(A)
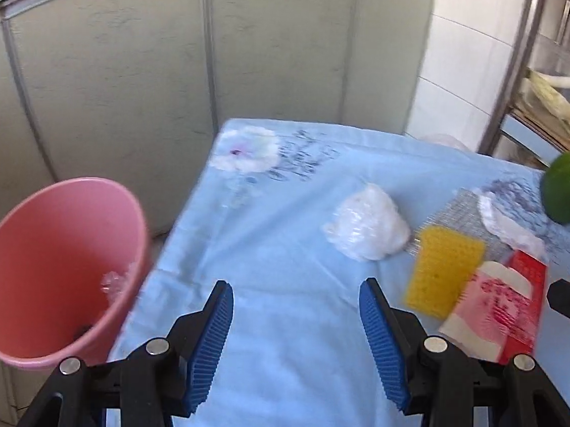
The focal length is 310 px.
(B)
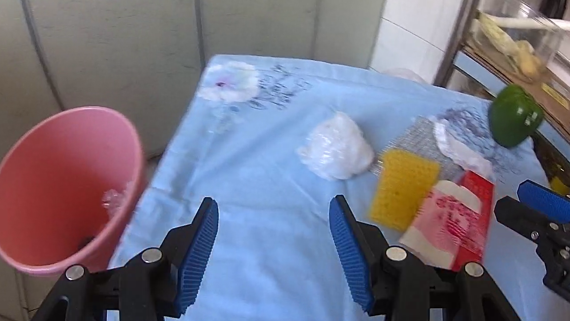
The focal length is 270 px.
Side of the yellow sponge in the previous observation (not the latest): right.
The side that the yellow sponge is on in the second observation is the right.
